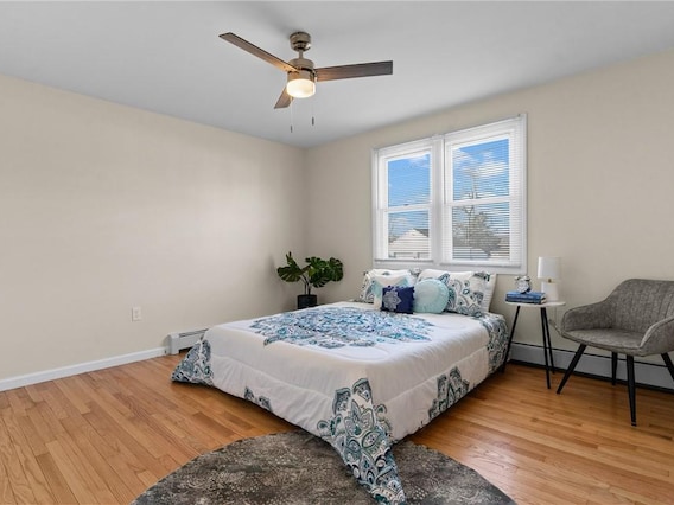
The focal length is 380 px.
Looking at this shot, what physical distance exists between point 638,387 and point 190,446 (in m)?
3.24

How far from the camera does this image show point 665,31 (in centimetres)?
254

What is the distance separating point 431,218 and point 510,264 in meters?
0.95

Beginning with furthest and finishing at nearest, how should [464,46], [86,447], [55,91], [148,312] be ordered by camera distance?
[148,312]
[55,91]
[464,46]
[86,447]

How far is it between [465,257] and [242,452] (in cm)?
284

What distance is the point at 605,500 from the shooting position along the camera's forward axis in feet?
5.43

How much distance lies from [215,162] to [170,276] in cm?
140

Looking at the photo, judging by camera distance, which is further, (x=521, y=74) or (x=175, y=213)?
(x=175, y=213)

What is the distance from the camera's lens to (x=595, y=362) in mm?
3108

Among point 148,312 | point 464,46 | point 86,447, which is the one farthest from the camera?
point 148,312

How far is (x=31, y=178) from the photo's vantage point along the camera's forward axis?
10.0 ft

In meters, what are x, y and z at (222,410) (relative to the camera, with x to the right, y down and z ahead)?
(-0.78, 1.08, 2.55)

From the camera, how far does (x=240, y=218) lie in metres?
4.60

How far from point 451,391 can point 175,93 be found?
10.9ft

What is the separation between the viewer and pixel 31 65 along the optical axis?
9.14 ft

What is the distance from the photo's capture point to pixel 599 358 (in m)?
3.09

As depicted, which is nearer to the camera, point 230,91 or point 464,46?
point 464,46

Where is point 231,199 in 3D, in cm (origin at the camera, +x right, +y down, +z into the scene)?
(-127, -64, 450)

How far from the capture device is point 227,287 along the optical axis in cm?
447

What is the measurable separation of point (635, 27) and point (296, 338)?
301 centimetres

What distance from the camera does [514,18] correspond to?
2335 mm

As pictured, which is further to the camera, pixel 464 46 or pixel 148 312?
pixel 148 312

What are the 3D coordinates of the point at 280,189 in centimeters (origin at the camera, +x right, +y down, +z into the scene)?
(-76, -86, 507)
